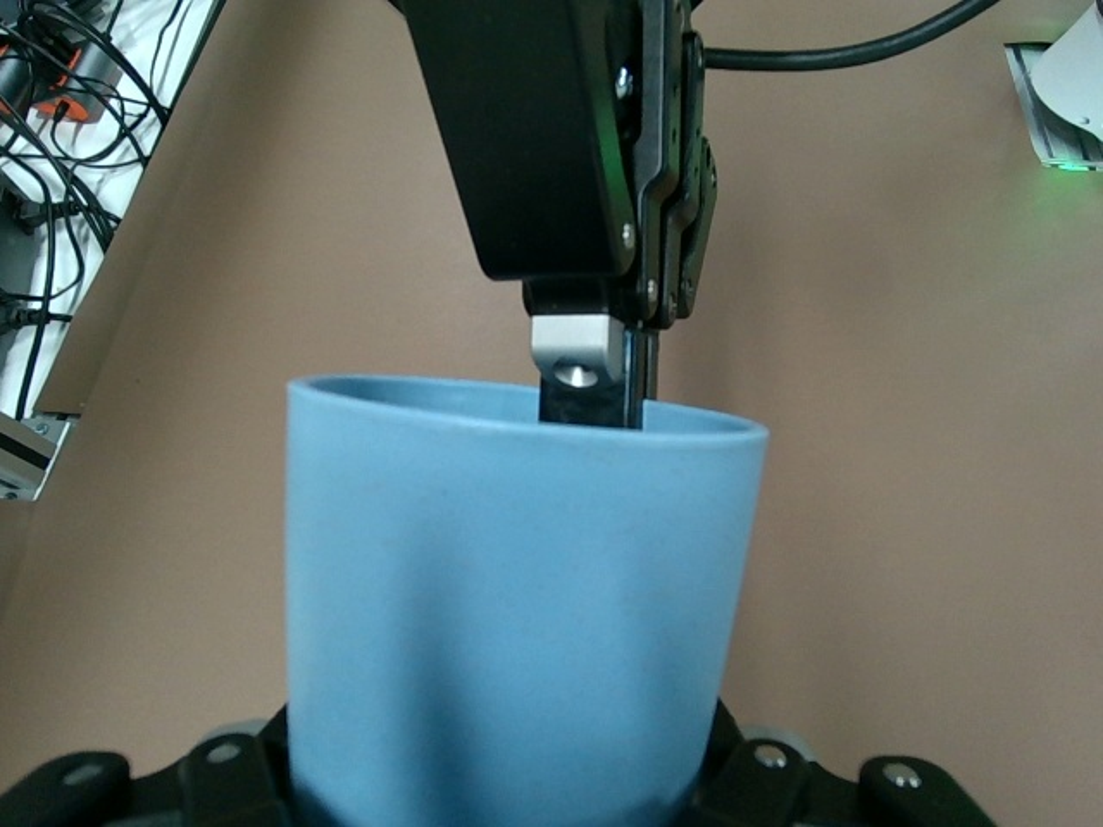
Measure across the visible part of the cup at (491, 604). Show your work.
Actual size ~ 6.7 cm
Edges: (289, 599), (733, 612)
Size in the image = sqrt((733 - 289)**2 + (612 - 599)**2) = 444 px
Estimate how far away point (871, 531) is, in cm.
51.6
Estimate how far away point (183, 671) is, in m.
0.469
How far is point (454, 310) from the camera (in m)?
0.603
